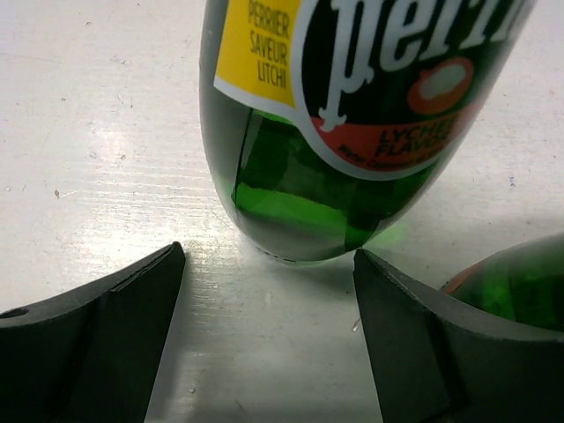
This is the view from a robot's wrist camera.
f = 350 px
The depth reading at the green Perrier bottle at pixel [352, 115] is 63 millimeters.
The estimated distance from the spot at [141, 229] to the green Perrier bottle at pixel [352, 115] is 123 millimeters.
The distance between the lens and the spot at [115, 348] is 91 millimeters.
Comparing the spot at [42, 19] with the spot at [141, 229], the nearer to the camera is the spot at [141, 229].
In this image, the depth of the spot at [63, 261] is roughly 151 millimeters.
